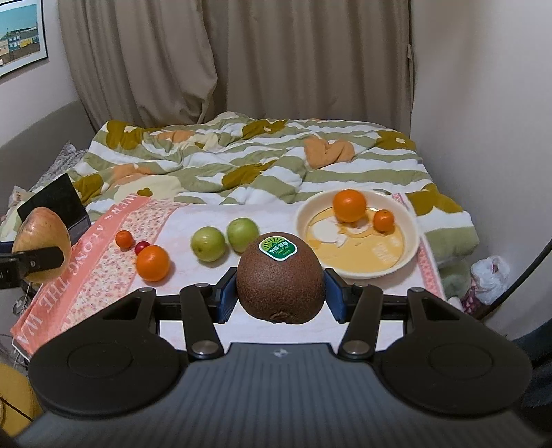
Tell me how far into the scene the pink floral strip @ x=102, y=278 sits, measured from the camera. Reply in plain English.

Around 367mm.

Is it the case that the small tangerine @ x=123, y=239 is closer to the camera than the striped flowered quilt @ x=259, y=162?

Yes.

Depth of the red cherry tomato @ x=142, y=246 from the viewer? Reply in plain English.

Roughly 394mm.

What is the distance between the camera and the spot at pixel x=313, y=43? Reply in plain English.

Around 1181mm.

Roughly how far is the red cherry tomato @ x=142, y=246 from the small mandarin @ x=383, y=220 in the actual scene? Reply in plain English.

406mm or so.

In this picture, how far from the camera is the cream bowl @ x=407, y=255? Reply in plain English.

337mm or so.

